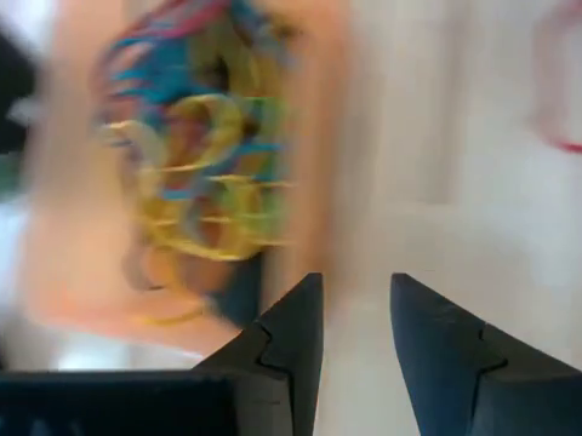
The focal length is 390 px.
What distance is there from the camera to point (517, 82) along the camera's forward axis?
6.91 inches

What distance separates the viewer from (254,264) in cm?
17.1

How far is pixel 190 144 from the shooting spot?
0.600ft

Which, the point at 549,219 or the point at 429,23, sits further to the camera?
the point at 429,23

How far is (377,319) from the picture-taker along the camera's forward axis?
189 millimetres

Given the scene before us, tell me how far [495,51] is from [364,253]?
116 millimetres

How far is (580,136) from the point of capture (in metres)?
0.164

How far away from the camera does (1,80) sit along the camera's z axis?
0.773 feet

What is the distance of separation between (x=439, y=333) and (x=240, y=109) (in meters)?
0.140

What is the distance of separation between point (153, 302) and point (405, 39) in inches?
7.72

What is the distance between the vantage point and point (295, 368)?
0.060 meters

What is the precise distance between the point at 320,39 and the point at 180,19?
0.071 m

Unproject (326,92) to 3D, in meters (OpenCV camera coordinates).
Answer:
(0.019, -0.065, 0.204)

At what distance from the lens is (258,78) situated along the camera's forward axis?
185 mm

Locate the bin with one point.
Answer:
(75,242)

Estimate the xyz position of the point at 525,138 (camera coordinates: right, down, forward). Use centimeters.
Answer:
(10.8, -3.7, 17.2)

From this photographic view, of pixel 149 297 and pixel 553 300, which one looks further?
pixel 149 297

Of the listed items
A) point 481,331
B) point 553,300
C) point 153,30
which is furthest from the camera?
point 153,30
